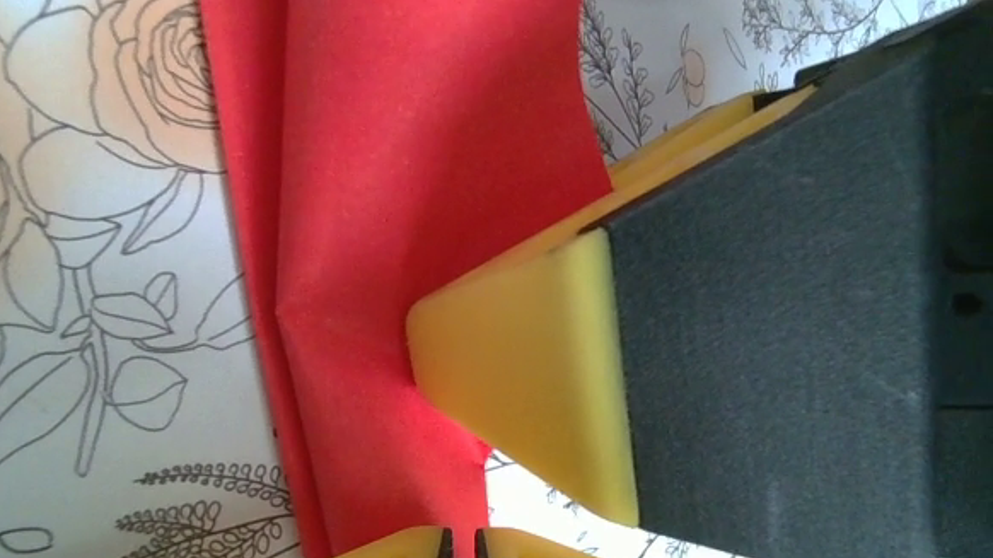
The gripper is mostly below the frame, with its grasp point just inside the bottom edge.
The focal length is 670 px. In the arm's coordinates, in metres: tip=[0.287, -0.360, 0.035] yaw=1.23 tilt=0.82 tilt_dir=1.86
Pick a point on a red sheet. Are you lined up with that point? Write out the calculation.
Red sheet: at (406, 130)
Going straight down, the gripper lands at: (413, 533)
Error right in the picture ≈ -0.005 m
Error up in the picture ≈ 0.061 m
Picture right, in the arm's axes = (cos(yaw), sin(yaw)) = (cos(1.23), sin(1.23)) = (0.334, 0.942)
Picture up, in the arm's axes = (-sin(yaw), cos(yaw)) = (-0.942, 0.334)
Move = error right × picture right + error up × picture up = -0.005 × (0.334, 0.942) + 0.061 × (-0.942, 0.334) = (-0.059, 0.016) m
Goal = tip + move = (0.287, -0.360) + (-0.059, 0.016) = (0.228, -0.344) m
Length of the move = √((-0.059)² + 0.016²) = 0.061 m
Lined up (within 0.02 m)? 0.061 ≥ 0.02, so no
